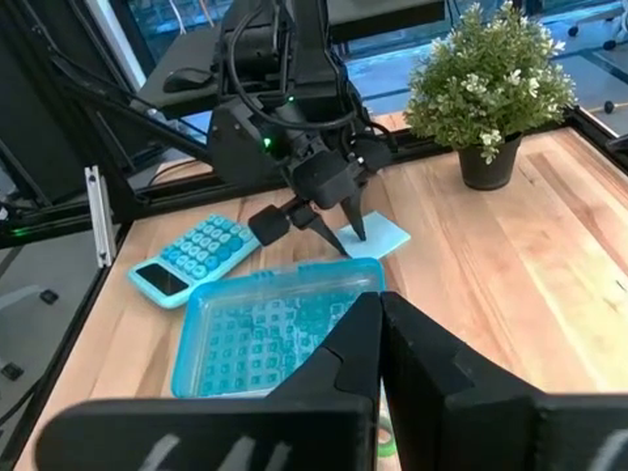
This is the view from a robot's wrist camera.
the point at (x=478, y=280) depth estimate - 44.8 centimetres.
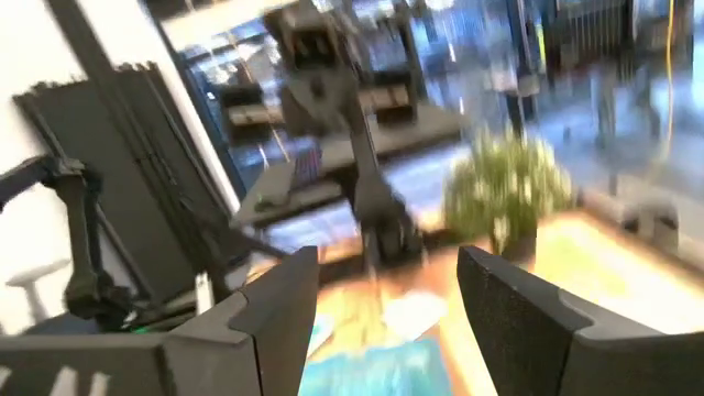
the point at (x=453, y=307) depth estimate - 54.4 centimetres.
